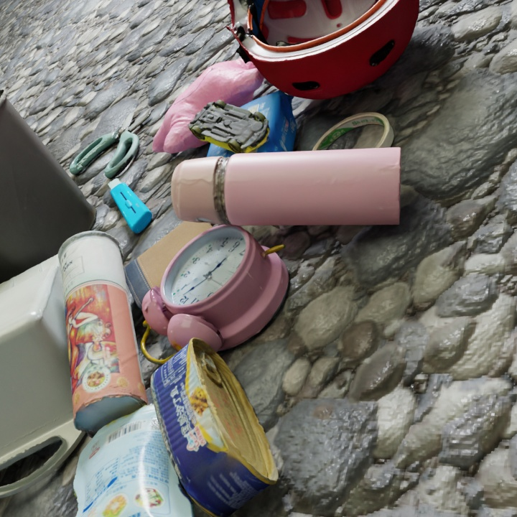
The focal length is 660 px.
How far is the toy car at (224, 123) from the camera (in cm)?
71.5
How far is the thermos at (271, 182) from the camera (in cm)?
59.3
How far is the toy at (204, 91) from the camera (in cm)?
87.4
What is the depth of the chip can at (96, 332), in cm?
65.6
